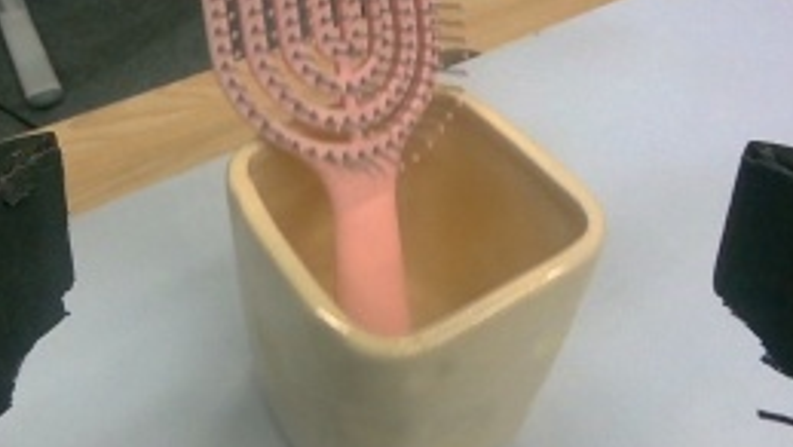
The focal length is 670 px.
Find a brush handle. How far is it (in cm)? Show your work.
Position in the image: (365, 191)
Edge pixels: (337, 253), (398, 247)
Size in pixels = √((398 − 337)² + (253 − 247)²) = 61 px
Real size ≈ 1.8 cm
Distance = focal length × real size ÷ size in pixels = 670 × 1.8 ÷ 61 = 19.8 cm
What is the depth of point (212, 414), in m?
0.245
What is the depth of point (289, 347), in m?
0.180
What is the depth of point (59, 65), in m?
1.447
